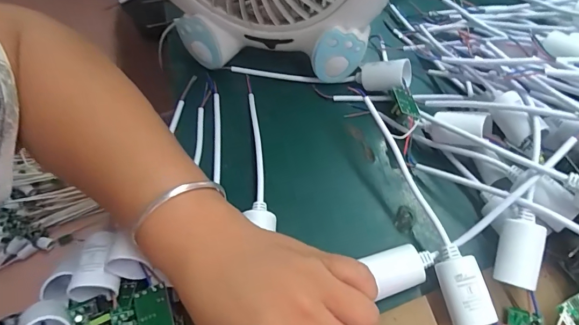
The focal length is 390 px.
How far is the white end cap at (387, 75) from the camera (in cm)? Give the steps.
Opposite edges: (356, 80), (411, 74)
True size ≈ 5.4 cm
Size in the image = sqrt((411 - 356)^2 + (80 - 74)^2) = 55 px
Depth = focal length * true size / size in the image = 390 * 5.4 / 55 = 38.3 cm
